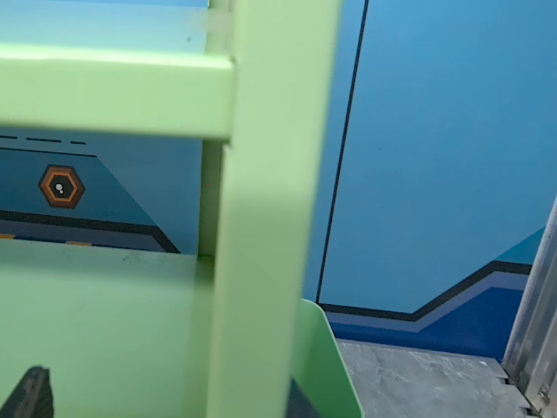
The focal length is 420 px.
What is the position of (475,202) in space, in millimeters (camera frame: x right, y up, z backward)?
(164, 10, -440)

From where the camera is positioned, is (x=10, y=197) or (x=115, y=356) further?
(x=10, y=197)

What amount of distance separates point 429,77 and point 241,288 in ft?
1.193

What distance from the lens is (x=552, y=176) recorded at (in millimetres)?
436

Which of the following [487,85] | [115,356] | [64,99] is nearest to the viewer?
[64,99]

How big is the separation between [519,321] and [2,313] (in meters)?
0.457

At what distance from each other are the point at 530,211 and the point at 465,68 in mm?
139

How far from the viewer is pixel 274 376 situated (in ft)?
0.237

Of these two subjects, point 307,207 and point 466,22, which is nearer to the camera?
point 307,207

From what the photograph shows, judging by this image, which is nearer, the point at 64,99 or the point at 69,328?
the point at 64,99

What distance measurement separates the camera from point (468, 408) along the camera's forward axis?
0.415 metres

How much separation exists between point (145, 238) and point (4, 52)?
15.04 inches

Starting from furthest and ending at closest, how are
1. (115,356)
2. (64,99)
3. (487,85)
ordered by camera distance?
1. (487,85)
2. (115,356)
3. (64,99)

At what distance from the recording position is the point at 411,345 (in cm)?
49.3

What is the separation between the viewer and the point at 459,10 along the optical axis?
0.365 metres

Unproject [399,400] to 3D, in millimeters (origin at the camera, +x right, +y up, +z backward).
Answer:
(88, -140, -406)

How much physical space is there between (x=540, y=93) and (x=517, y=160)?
55mm

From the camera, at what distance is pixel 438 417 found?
40.0 cm

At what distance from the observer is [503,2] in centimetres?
36.8

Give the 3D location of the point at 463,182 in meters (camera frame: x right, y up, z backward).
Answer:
(0.153, 0.026, -0.430)

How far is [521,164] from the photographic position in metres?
0.429

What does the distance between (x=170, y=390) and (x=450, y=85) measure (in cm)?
32.0

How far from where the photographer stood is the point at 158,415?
0.184m
